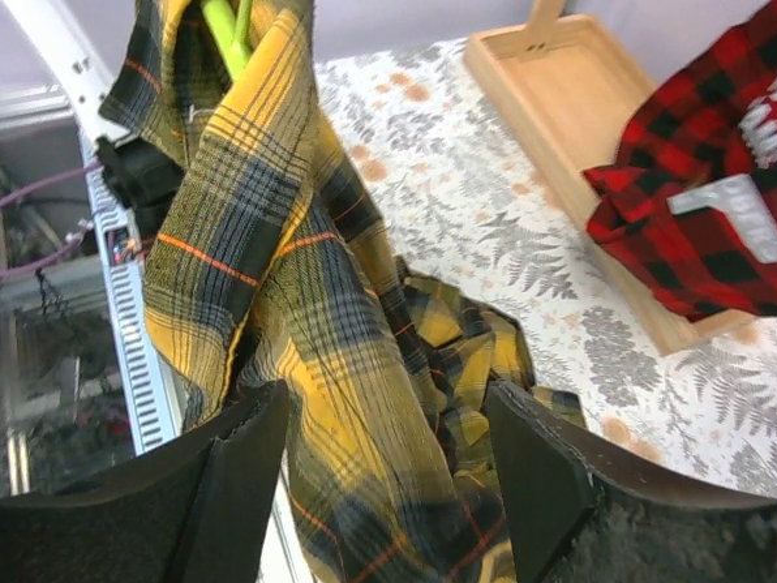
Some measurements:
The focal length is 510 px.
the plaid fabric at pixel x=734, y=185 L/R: right
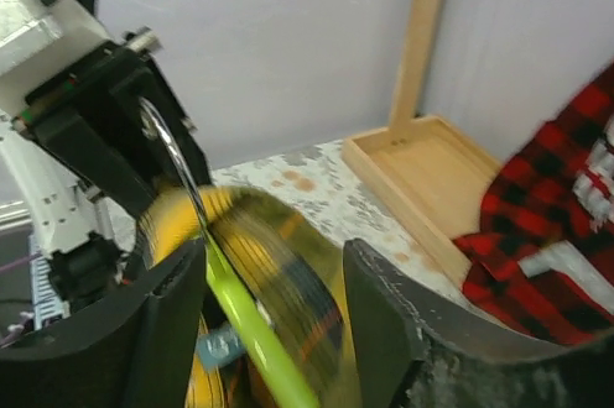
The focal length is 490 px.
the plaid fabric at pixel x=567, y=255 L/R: right
